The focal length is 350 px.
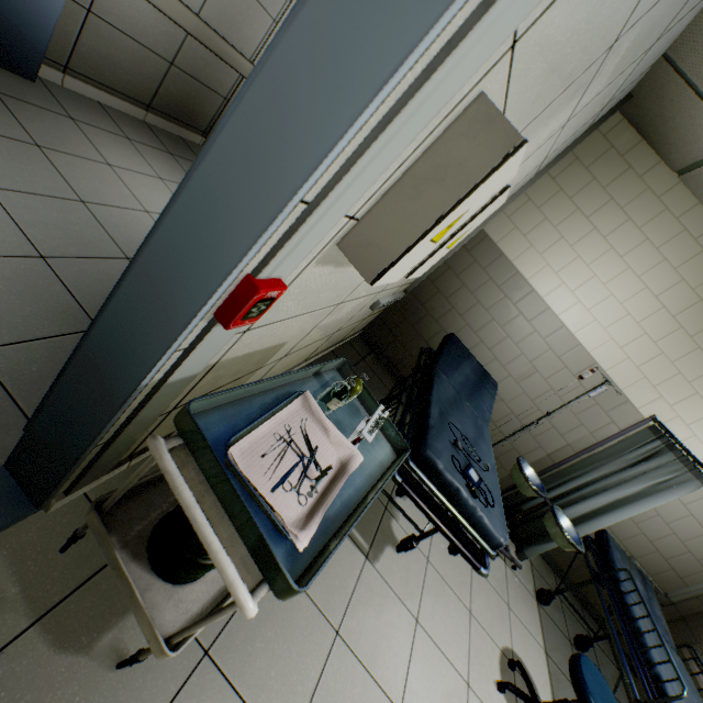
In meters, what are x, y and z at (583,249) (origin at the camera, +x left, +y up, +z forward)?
(-2.30, 1.01, 3.48)

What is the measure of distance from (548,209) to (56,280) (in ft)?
13.2

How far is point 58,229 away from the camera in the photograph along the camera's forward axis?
208cm

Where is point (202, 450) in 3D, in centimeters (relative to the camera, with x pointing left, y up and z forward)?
(36, -24, 85)

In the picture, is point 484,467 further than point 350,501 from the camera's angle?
Yes

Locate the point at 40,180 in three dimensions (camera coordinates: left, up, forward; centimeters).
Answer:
(195, 107, 221)

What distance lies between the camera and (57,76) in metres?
2.97

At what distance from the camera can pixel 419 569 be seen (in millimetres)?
2537

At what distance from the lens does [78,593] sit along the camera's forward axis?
1195mm

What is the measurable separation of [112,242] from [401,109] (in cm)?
242

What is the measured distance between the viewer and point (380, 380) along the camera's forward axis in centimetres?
409

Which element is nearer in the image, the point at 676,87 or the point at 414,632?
the point at 414,632

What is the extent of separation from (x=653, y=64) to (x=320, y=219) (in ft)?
10.6

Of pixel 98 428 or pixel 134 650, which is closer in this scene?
pixel 98 428

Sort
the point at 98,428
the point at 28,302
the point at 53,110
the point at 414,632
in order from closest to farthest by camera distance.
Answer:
the point at 98,428 < the point at 28,302 < the point at 414,632 < the point at 53,110

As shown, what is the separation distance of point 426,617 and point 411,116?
2753 mm

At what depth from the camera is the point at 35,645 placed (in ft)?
3.48

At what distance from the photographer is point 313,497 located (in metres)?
1.06

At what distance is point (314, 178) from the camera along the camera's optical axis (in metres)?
0.65

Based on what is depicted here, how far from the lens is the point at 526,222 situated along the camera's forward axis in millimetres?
3594

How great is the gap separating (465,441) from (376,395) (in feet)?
4.71

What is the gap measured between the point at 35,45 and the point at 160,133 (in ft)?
4.48

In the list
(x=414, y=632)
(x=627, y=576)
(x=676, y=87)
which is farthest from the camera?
(x=627, y=576)
